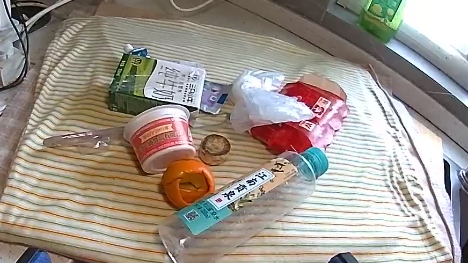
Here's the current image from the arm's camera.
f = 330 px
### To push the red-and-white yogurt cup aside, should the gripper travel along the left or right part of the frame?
left

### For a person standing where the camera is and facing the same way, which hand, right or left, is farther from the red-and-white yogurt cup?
right

